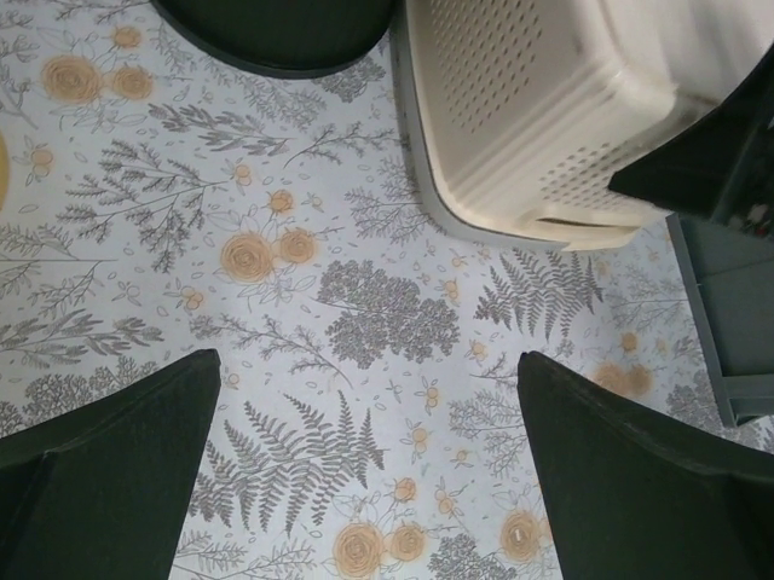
Input: how far is the black container at pixel x=283, y=39 away from the gripper tips
[mm] No need to be exact. Leave out the unit.
Output: 358
